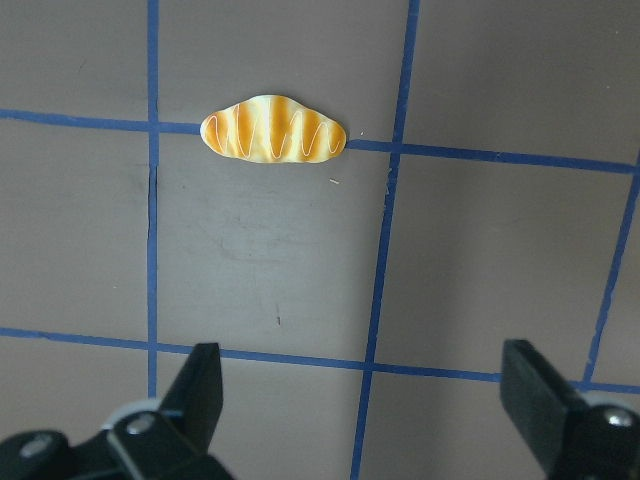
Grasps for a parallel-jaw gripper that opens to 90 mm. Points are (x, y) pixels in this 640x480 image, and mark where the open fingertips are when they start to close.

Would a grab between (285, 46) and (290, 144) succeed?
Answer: No

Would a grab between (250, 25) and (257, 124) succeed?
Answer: No

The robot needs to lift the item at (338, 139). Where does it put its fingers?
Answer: [[274, 83], [277, 172]]

